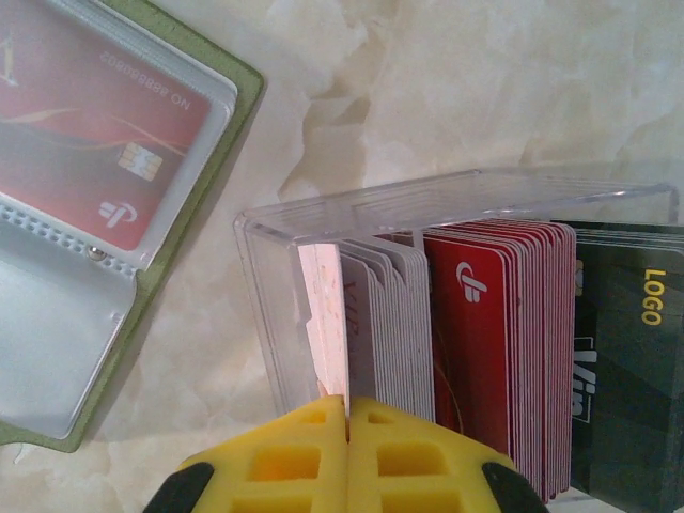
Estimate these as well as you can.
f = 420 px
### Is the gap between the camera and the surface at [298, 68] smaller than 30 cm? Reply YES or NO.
YES

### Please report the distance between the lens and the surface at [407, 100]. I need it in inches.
5.9

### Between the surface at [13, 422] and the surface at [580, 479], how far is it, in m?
0.196

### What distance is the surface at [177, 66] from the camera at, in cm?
12.8

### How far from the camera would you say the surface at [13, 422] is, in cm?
14.9

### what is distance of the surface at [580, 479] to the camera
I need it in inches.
5.2

